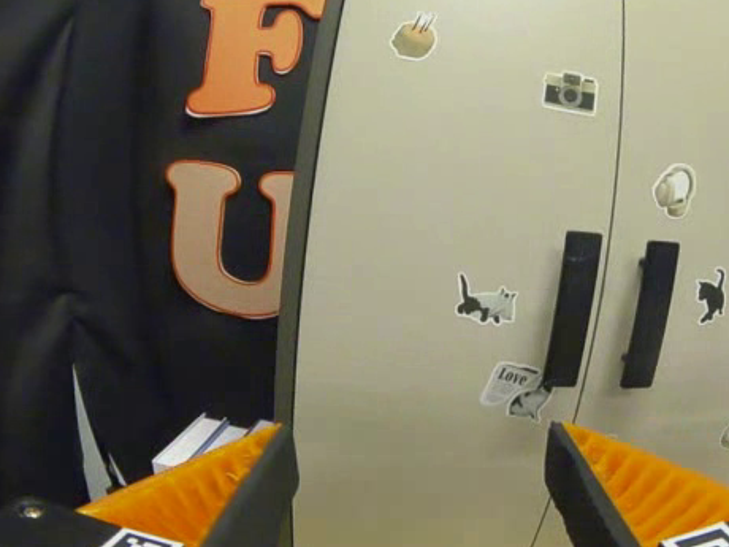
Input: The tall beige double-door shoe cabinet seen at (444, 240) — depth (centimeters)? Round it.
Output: 42 cm
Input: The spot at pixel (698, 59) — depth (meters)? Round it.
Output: 0.36 m
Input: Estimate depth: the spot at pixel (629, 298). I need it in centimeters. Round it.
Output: 41 cm
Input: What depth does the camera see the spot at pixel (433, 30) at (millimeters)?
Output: 388 mm
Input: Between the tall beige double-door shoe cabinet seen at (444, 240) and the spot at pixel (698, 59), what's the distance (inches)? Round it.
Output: 13 in
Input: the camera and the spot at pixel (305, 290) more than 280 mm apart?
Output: yes
